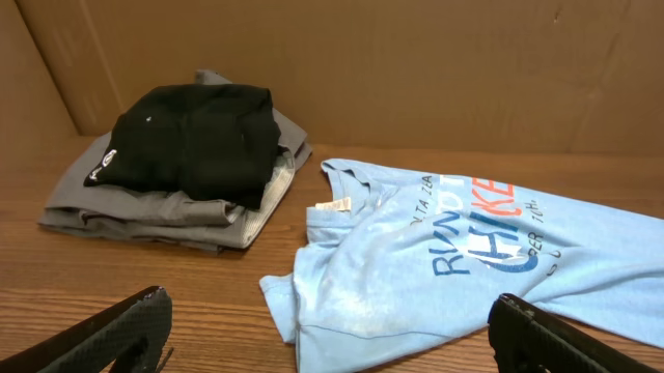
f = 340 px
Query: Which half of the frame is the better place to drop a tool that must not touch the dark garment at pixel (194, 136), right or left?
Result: right
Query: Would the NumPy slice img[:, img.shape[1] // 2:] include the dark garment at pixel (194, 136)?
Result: no
